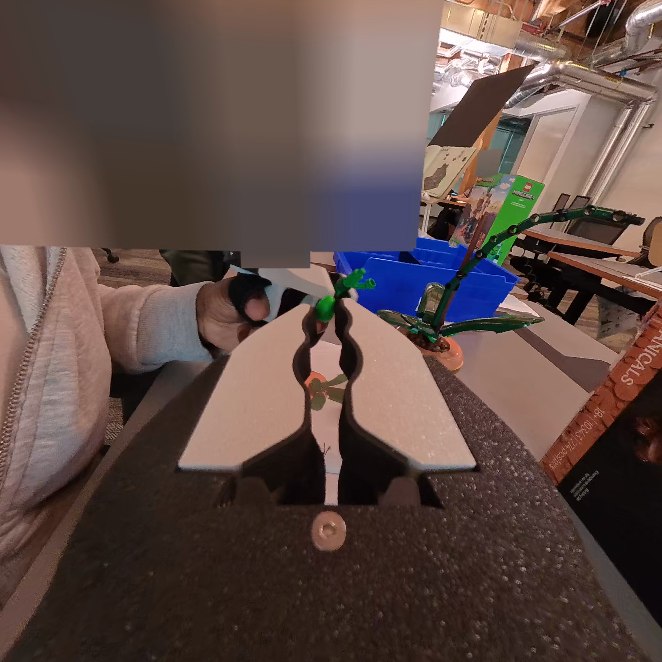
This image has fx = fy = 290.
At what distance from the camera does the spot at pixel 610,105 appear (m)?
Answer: 4.227m
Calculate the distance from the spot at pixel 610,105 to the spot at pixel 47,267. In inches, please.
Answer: 264.5in
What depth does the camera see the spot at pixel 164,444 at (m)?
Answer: 0.067m
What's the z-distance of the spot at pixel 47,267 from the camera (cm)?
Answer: 16.6cm
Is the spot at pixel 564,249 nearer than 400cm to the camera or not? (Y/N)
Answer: Y
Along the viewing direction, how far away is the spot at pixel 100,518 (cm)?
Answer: 5.5cm
